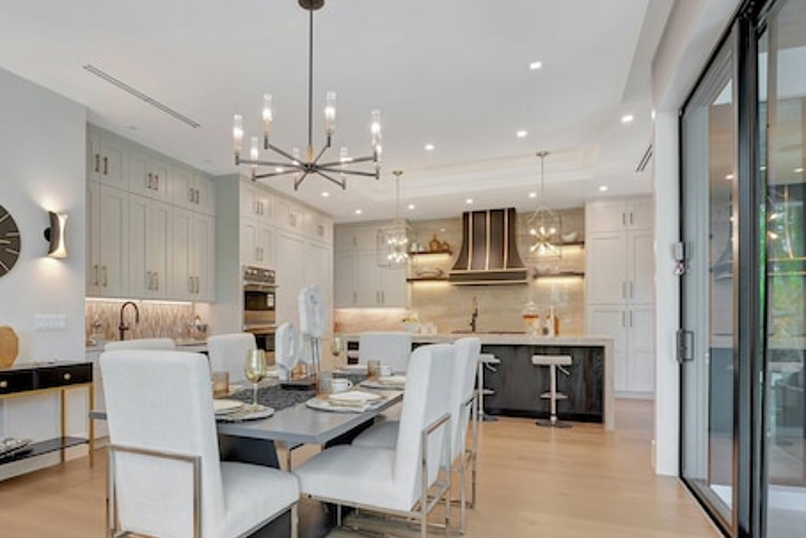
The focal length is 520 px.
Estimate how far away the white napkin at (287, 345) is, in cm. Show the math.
Edges: (287, 322), (286, 374)
Real span ≈ 28.8 cm
Apparent span = √((287 − 286)² + (374 − 322)²) = 52 px
Distance = focal length × real span ÷ apparent span = 520 × 28.8 ÷ 52 = 288.0 cm
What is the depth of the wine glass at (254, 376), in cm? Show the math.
Edges: (255, 347), (255, 405)
Real span ≈ 25.5 cm
Apparent span = 405 − 347 = 58 px
Distance = focal length × real span ÷ apparent span = 520 × 25.5 ÷ 58 = 228.6 cm
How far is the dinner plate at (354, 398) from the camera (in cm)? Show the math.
Edges: (328, 395), (379, 401)
Real span ≈ 22.3 cm
Apparent span = √((379 − 328)² + (401 − 395)²) = 51 px
Distance = focal length × real span ÷ apparent span = 520 × 22.3 ÷ 51 = 227.4 cm
